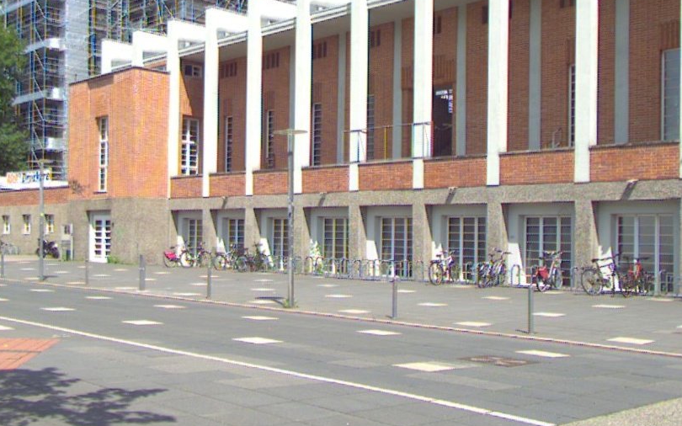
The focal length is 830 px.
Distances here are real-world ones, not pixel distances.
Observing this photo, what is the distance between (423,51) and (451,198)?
509 centimetres

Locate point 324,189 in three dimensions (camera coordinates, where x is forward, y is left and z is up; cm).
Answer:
(3259, 73, 87)

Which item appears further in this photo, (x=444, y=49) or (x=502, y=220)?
(x=444, y=49)

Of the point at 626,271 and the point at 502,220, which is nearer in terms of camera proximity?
the point at 626,271

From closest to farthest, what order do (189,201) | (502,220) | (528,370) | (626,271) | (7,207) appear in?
(528,370), (626,271), (502,220), (189,201), (7,207)

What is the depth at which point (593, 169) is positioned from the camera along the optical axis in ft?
83.8

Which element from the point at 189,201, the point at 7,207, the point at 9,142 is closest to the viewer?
the point at 189,201

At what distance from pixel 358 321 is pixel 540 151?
13755mm

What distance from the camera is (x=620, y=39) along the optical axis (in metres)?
27.9

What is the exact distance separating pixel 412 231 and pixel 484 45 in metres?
6.53

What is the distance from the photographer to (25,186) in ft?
166

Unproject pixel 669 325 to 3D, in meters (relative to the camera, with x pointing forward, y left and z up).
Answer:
(15.42, -5.65, -1.89)

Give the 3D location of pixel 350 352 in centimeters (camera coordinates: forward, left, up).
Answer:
(1051, -9, -168)

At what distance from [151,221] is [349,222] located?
1176 centimetres

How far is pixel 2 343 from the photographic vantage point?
947cm

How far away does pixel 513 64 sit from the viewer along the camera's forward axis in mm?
30244

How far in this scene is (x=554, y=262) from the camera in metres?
25.5

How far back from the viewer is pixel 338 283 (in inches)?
951

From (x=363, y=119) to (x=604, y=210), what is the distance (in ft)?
40.5

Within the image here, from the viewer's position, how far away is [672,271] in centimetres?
2438

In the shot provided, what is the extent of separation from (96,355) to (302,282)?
1556 centimetres

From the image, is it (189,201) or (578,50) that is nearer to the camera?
(578,50)

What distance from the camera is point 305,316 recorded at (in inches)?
594
